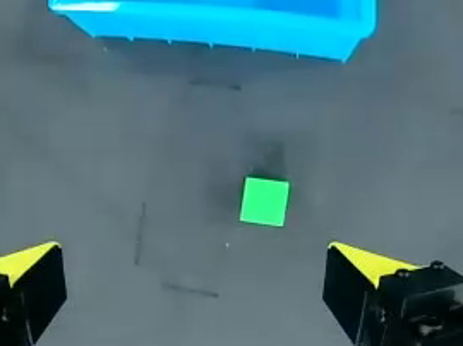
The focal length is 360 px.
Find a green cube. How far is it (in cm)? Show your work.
Position in the image: (266, 197)
Endpoints: (241, 199), (287, 204)
Span in pixels = sqrt((287 - 241)^2 + (204 - 199)^2) = 46 px
Physical span ≈ 3.0 cm
Depth = focal length * physical span / span in pixels = 360 * 3.0 / 46 = 23.5 cm
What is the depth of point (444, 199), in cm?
23.5
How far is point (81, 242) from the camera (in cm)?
27.4
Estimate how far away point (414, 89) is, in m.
0.254
